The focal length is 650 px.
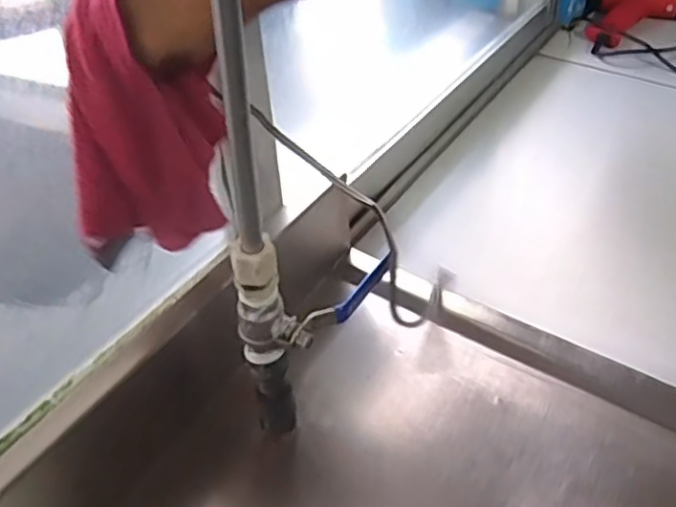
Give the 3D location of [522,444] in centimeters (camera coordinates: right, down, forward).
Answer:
(14.5, 14.5, 51.9)

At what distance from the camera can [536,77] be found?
99.1cm

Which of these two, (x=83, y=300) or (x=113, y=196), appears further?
(x=83, y=300)

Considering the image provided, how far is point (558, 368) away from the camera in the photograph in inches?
22.06

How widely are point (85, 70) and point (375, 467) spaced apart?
0.349 m

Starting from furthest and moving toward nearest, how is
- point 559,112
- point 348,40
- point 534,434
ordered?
point 348,40, point 559,112, point 534,434

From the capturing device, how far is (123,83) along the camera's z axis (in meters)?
0.404

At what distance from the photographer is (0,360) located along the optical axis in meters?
0.493

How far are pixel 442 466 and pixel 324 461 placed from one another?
0.090 m

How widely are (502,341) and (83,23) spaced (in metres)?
0.417

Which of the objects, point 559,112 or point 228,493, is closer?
point 228,493

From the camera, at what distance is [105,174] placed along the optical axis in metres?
0.463

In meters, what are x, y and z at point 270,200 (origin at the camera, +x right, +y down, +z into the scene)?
(-0.059, -0.049, 0.585)

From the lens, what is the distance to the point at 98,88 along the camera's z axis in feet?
1.350

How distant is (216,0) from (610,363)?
445 mm

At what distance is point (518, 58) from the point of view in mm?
1011

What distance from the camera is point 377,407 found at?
554 mm

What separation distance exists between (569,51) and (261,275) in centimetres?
83.5

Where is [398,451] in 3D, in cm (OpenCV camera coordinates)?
(4.9, 15.0, 52.6)

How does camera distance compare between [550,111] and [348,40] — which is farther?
[348,40]

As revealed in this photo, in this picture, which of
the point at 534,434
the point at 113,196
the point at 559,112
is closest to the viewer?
the point at 113,196

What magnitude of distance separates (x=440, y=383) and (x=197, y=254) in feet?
0.815

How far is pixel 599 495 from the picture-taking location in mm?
495
